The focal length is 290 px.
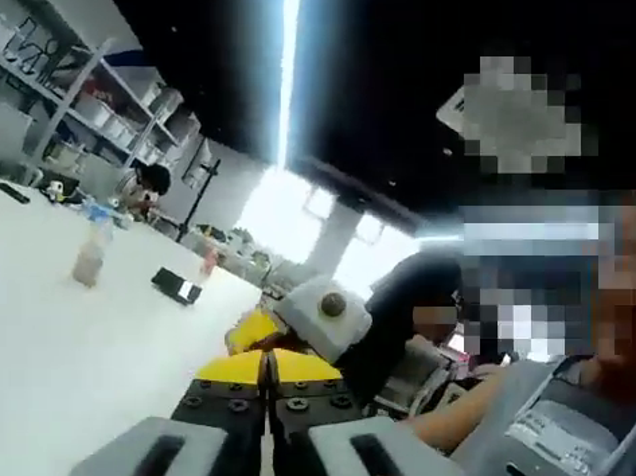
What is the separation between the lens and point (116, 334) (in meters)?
0.44

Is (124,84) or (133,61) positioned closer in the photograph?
(124,84)

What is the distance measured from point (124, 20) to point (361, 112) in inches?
120.71

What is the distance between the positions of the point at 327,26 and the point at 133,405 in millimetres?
2460

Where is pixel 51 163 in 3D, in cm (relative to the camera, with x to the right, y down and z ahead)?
(-248.8, -68.1, 171.2)

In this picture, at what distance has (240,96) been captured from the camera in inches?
137.81

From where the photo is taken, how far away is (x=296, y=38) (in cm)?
183.9

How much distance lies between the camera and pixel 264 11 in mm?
1798

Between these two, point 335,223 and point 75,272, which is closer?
point 75,272

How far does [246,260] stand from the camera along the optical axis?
129.96 inches

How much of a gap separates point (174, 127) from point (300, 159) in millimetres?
2330

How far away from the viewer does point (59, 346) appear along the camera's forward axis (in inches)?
11.27

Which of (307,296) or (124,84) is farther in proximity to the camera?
(124,84)

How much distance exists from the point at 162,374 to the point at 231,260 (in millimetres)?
2901

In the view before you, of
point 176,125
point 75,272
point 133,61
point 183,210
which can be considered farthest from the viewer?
point 183,210

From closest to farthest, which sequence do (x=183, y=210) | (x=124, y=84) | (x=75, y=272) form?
1. (x=75, y=272)
2. (x=124, y=84)
3. (x=183, y=210)

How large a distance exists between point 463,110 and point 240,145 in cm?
448.4

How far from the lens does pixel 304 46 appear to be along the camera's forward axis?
6.971 ft

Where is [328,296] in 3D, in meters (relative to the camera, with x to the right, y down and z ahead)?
(0.010, 0.053, 0.254)

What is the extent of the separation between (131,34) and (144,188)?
2.27 metres

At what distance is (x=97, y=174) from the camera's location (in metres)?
2.01

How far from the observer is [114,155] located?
3055 mm

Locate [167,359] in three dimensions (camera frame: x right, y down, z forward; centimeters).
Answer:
(-29.9, 25.8, 48.5)
